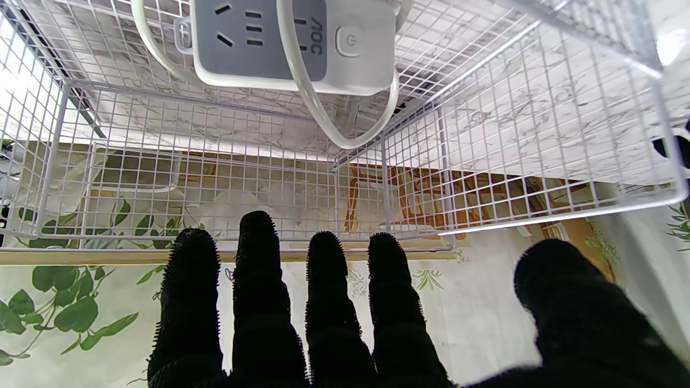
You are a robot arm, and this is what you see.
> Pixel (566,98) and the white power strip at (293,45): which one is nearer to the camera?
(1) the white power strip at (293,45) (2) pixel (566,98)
(1) the white power strip at (293,45)
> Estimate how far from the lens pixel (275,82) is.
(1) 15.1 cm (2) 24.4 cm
(1) 15.1 cm
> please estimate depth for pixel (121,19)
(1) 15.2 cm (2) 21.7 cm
(2) 21.7 cm
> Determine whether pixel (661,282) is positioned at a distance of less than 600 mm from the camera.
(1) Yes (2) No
(2) No
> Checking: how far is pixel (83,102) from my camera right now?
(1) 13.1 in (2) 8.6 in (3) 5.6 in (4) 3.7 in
(1) 13.1 in
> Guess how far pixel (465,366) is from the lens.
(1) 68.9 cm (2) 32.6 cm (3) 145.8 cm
(1) 68.9 cm
